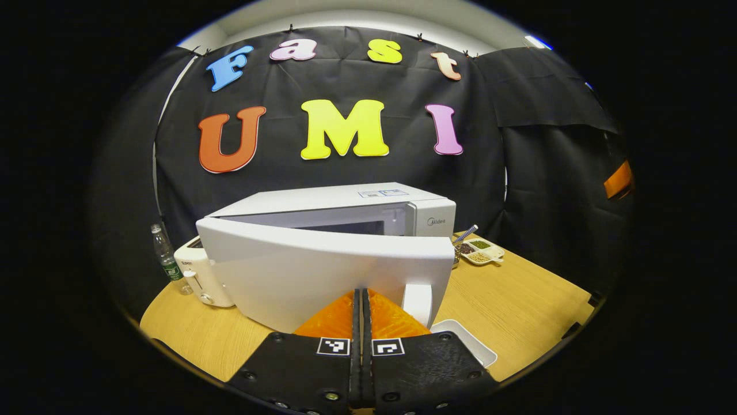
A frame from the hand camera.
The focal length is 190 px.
**Question:** In this photo, does the handle @ (418, 302) lie less than 220 mm from the point the shot was taken from?
**Answer:** yep

**Question:** camera to the spot at (269, 95) distance pls
Report lengths in mm.
**Answer:** 506 mm

**Question:** Less than 190 mm between the lens and the spot at (291, 244)?
**Answer:** yep

**Question:** From the camera, how far is the spot at (399, 181), in mm?
**Answer:** 722 mm

**Question:** Verify: the spot at (512, 232) has smaller depth from the camera than the white microwave @ (345, 202).
**Answer:** nope

**Question:** Work out whether the spot at (337, 202) or the spot at (250, 157) is the more distant one.
**Answer:** the spot at (250, 157)

